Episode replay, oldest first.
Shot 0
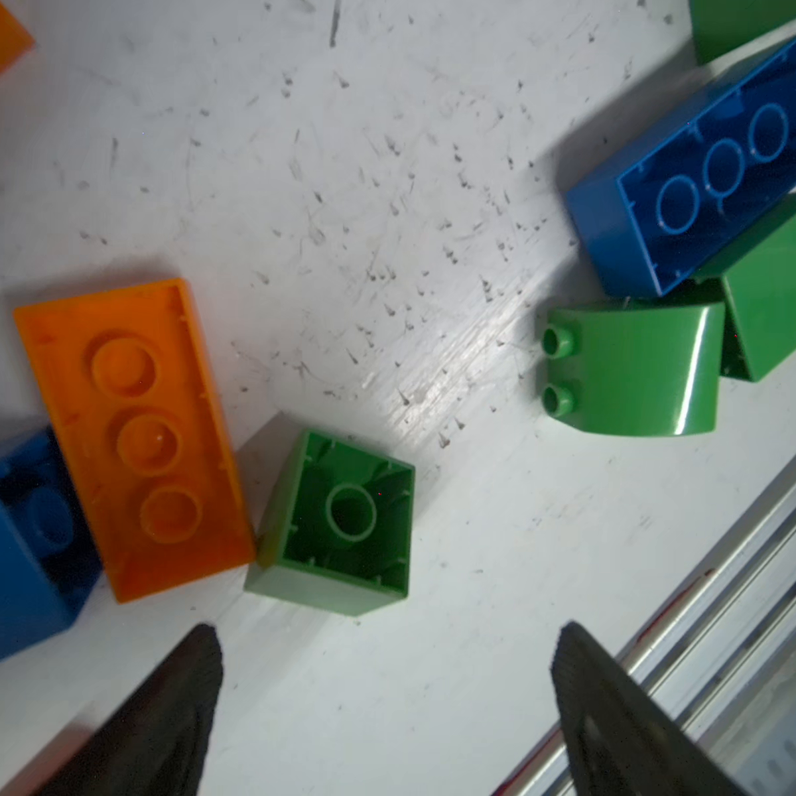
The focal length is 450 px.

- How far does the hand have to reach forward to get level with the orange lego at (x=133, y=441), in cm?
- 2.2 centimeters
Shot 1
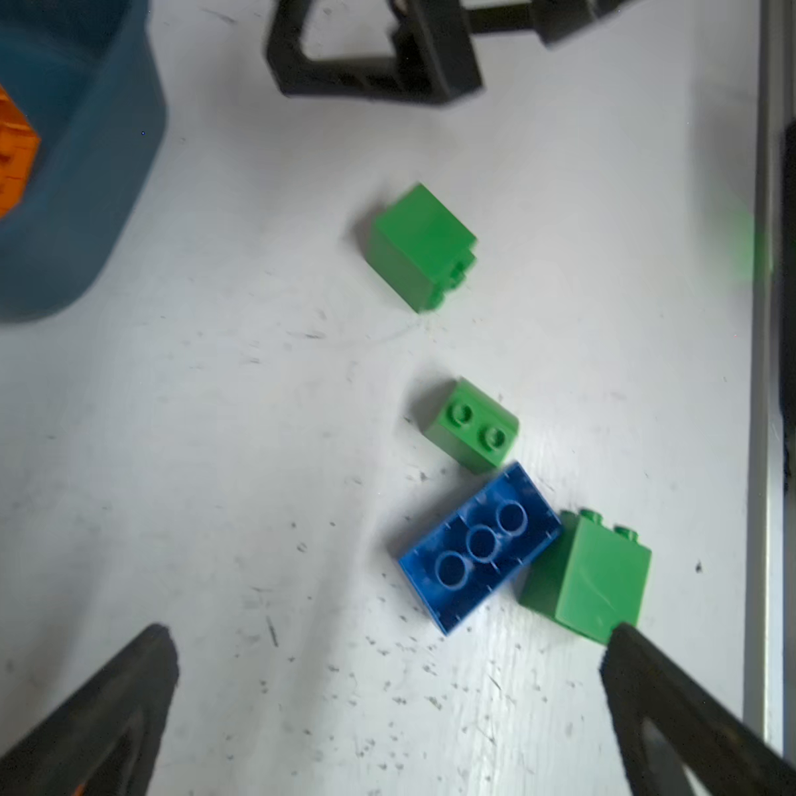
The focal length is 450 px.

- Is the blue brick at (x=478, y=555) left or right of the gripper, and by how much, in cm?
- Right: 3.9 centimeters
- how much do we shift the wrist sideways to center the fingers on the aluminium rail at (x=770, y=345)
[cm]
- Right: 21.5 centimeters
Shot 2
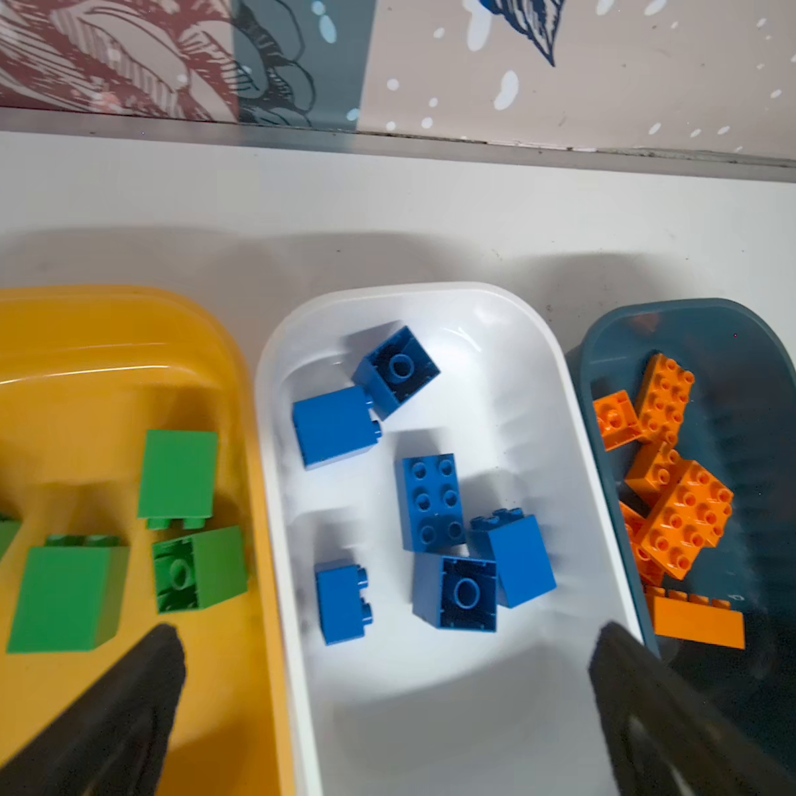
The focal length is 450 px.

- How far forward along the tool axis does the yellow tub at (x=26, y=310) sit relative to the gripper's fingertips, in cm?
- 12.3 centimeters
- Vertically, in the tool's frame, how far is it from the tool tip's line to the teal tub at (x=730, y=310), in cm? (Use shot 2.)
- Up: 0.1 centimeters
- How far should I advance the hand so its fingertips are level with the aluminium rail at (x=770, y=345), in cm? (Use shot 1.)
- 16.5 centimeters
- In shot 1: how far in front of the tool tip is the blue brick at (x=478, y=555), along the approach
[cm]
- 7.0 centimeters
